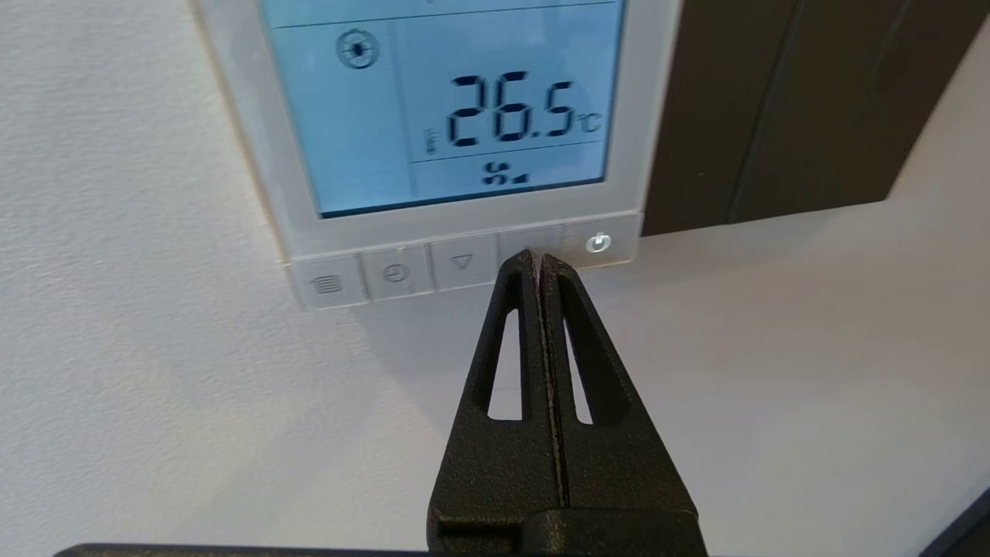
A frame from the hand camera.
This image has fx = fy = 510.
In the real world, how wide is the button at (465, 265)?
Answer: 0.016 m
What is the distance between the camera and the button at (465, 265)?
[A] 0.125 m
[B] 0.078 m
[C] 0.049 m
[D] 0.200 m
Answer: [A] 0.125 m
